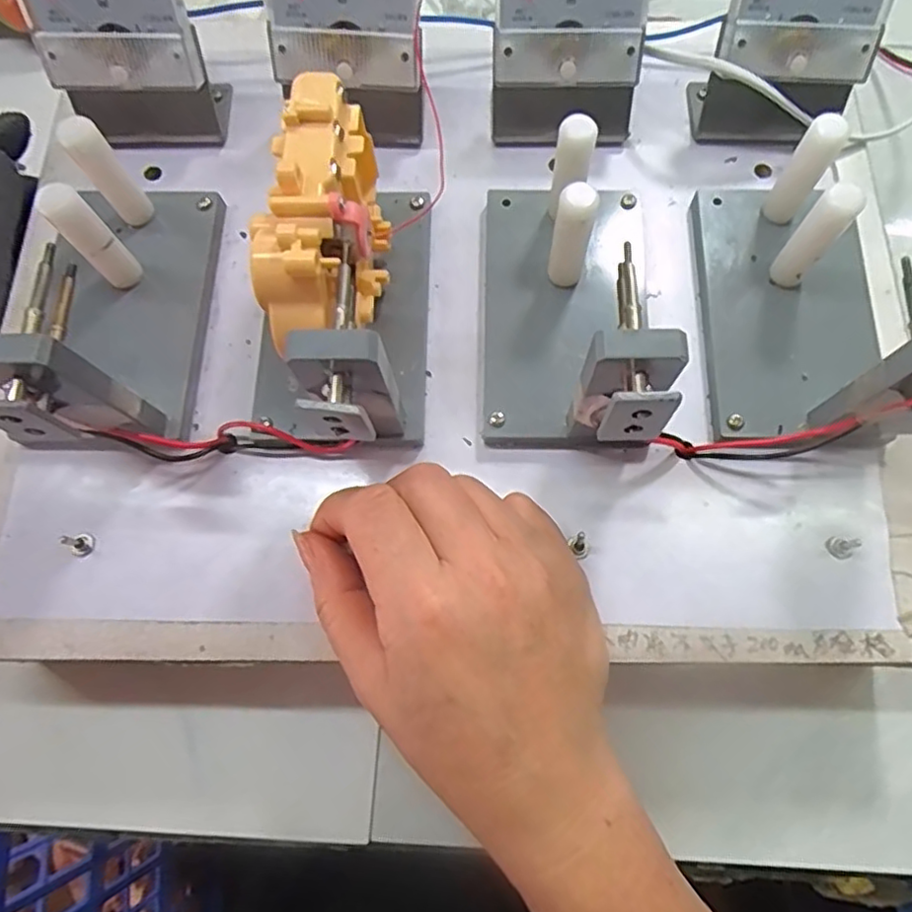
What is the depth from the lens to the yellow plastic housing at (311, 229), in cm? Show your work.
Edge pixels: (319, 72), (319, 329)
Physical size across the view ~ 9.3 cm
Size in pixels = 329 - 72 = 257 px
Focal length ~ 640 px
Depth = focal length * physical size / size in pixels = 640 * 9.3 / 257 = 23.2 cm
